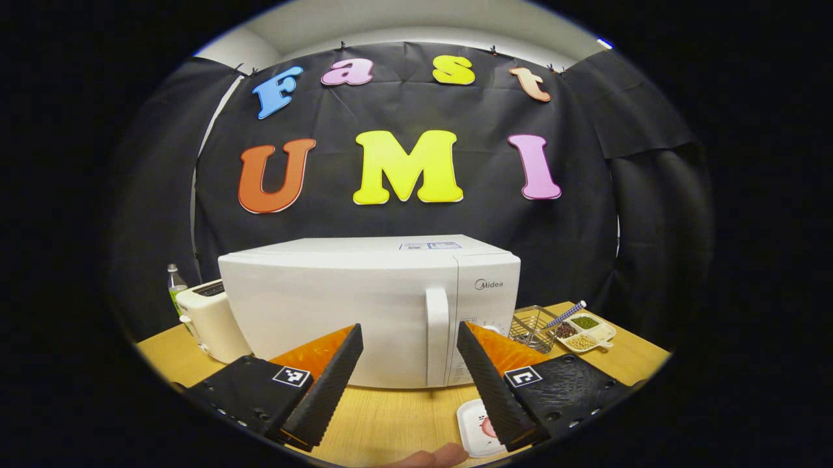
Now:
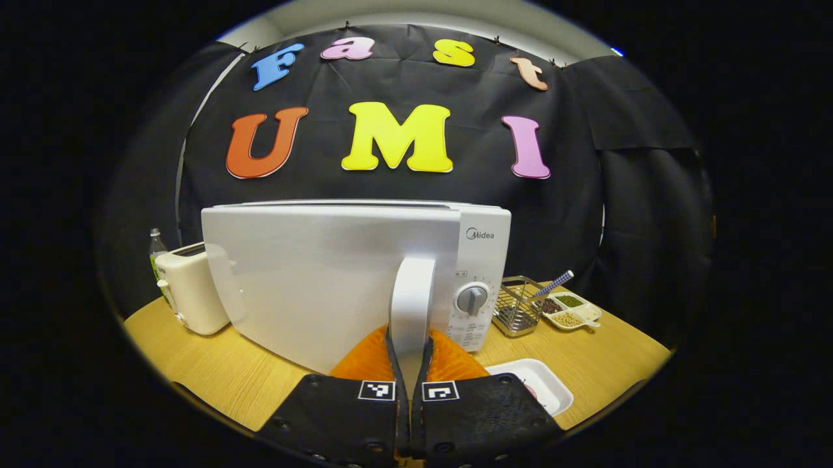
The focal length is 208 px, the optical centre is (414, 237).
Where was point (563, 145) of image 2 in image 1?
[571, 158]
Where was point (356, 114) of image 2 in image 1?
[364, 145]
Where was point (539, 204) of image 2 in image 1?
[553, 223]
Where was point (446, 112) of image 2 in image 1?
[453, 137]
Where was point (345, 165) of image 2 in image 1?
[357, 200]
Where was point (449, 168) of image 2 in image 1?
[459, 196]
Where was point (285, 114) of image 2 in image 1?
[293, 146]
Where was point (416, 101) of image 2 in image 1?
[422, 127]
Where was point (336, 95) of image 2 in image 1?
[342, 124]
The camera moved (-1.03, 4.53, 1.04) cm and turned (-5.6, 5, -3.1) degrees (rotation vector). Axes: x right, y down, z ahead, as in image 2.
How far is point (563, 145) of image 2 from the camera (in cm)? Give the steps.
Same point in image 1: (571, 158)
Lens distortion: too large to triangulate
Depth ≈ 63.3 cm
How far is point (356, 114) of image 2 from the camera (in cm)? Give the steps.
Same point in image 1: (364, 145)
Lens distortion: too large to triangulate
Depth ≈ 57.1 cm
